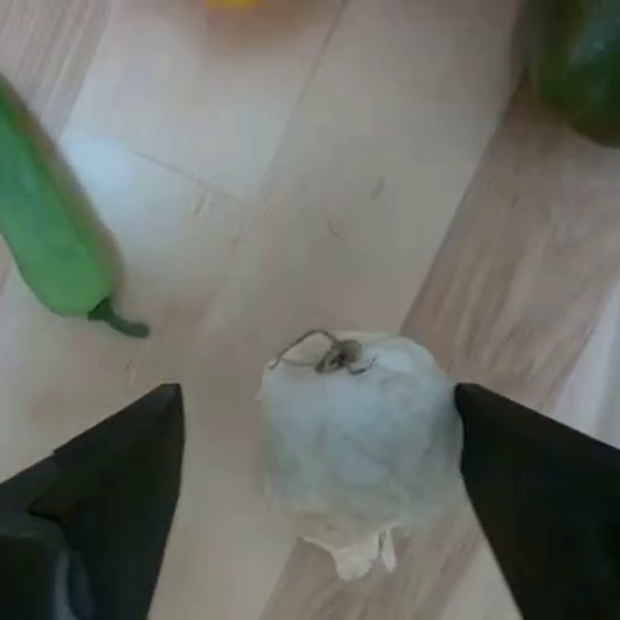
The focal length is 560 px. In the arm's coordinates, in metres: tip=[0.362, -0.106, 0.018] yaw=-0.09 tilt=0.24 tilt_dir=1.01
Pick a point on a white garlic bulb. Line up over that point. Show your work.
White garlic bulb: pixel (362, 438)
Spot straight below the gripper: (318, 413)
Offset right in the image ≈ 0.005 m
Offset up in the image ≈ -0.002 m
Image right, in the arm's axes = (cos(yaw), sin(yaw)) = (cos(-0.09), sin(-0.09)) = (0.996, -0.090)
Image up, in the arm's axes = (-sin(yaw), cos(yaw)) = (0.090, 0.996)
Move = offset right × image right + offset up × image up = 0.005 × (0.996, -0.090) + (-0.002) × (0.090, 0.996) = (0.005, -0.002) m
Goal = tip + move = (0.362, -0.106) + (0.005, -0.002) = (0.367, -0.108) m
Distance to move = √(0.005² + (-0.002)²) = 0.005 m
Lined up to begin with (within 0.02 m)? 0.005 < 0.02, so yes
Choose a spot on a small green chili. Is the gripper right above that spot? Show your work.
Small green chili: pixel (38, 217)
Spot straight below the gripper: (318, 413)
Offset right in the image ≈ -0.055 m
Offset up in the image ≈ 0.039 m
Image right, in the arm's axes = (cos(yaw), sin(yaw)) = (cos(-0.09), sin(-0.09)) = (0.996, -0.090)
Image up, in the arm's axes = (-sin(yaw), cos(yaw)) = (0.090, 0.996)
Move = offset right × image right + offset up × image up = -0.055 × (0.996, -0.090) + 0.039 × (0.090, 0.996) = (-0.051, 0.044) m
Goal = tip + move = (0.362, -0.106) + (-0.051, 0.044) = (0.311, -0.062) m
Distance to move = √((-0.051)² + 0.044²) = 0.067 m
Lined up (within 0.02 m)? 0.067 ≥ 0.02, so no
